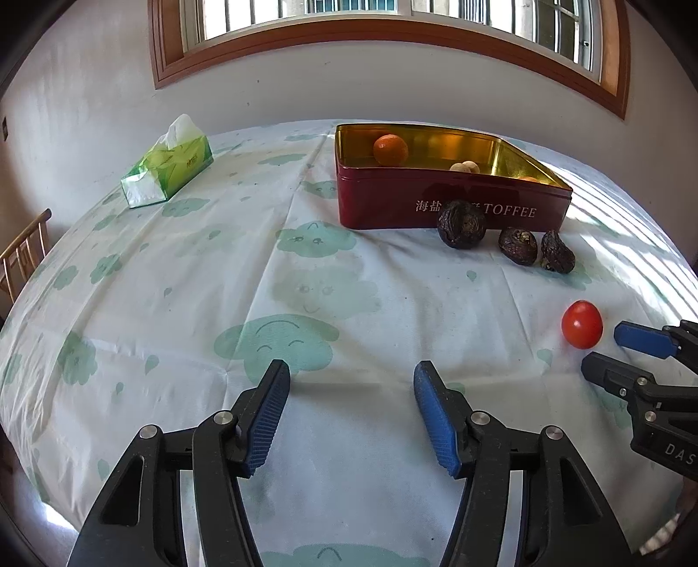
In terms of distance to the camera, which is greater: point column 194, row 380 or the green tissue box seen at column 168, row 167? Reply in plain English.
The green tissue box seen at column 168, row 167 lies farther out.
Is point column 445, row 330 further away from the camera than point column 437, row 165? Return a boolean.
False
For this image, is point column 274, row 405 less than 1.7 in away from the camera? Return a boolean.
False
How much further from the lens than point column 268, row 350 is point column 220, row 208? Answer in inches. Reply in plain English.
Point column 220, row 208 is 4.4 in farther back.
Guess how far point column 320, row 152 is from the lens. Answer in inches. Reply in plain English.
It's about 13.8 in away.
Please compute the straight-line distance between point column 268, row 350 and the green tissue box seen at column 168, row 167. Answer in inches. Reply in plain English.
Somewhere around 12.3 in.
